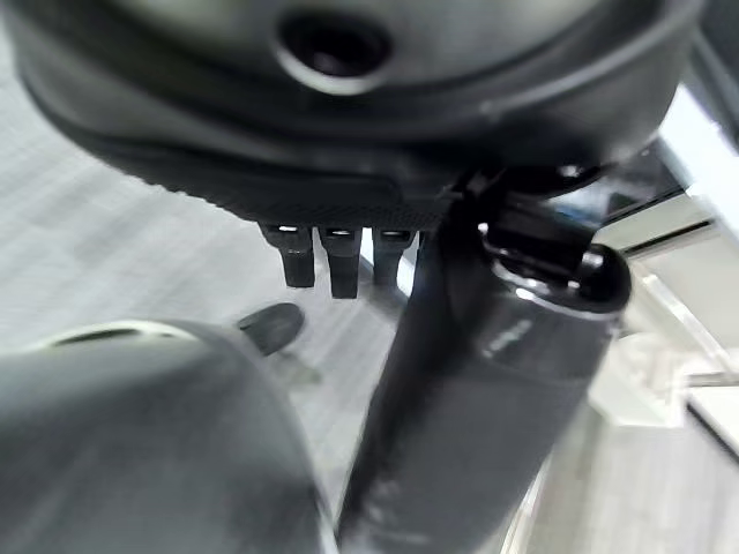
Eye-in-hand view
Question: How far into the scene is point (407,352), counting from the camera, in metres? Return JSON.
Answer: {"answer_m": 0.075}

Question: Judging from the image, how far is point (500,260) from point (68,523), in metres? Return JSON.
Answer: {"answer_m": 0.171}

Question: delta depth point (166,219) vs point (396,214), in metres? Return JSON.
Answer: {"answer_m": 0.520}

